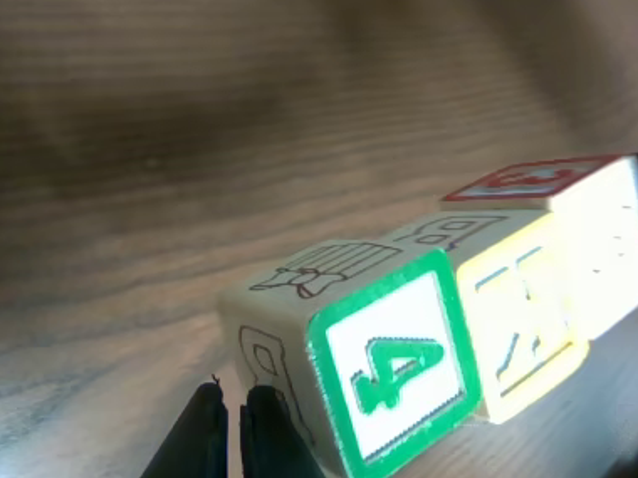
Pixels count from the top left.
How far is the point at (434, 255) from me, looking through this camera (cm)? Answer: 9.3 centimetres.
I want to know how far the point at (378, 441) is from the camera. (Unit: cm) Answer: 8.6 centimetres.
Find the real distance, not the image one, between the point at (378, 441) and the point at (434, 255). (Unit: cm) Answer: 3.1 centimetres.
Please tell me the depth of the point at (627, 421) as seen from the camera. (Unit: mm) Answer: 406 millimetres.
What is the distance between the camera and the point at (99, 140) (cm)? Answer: 15.3 centimetres.
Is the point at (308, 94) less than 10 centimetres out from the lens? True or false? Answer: False.
